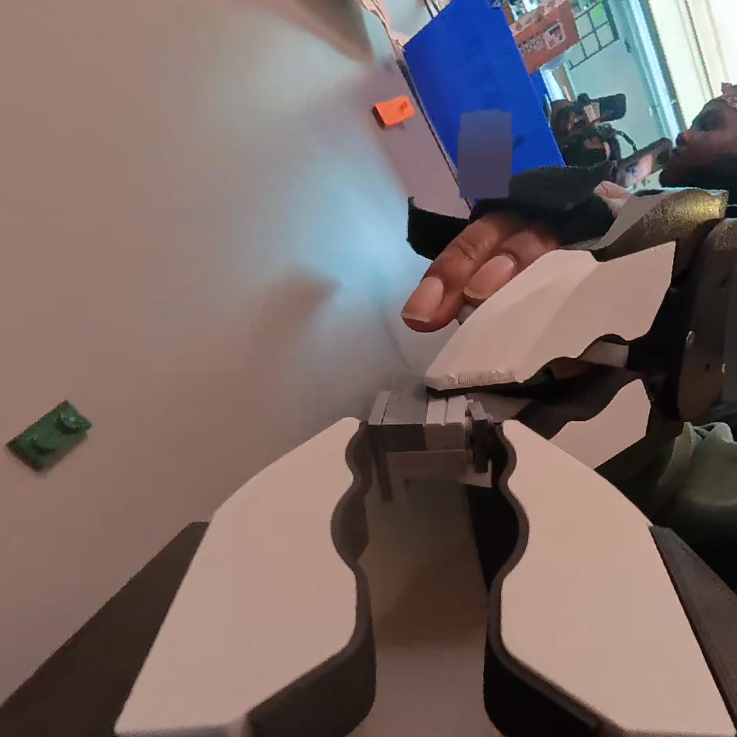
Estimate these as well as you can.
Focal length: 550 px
Going straight from the small grey brick assembly near (416, 435) to the small dark green plate near (50, 435) covers 79 millimeters.
The small grey brick assembly near (416, 435) appears at a camera distance of 128 millimeters.
The distance separating the spot at pixel (508, 463) and the spot at pixel (84, 507) is roughly 95 millimeters.
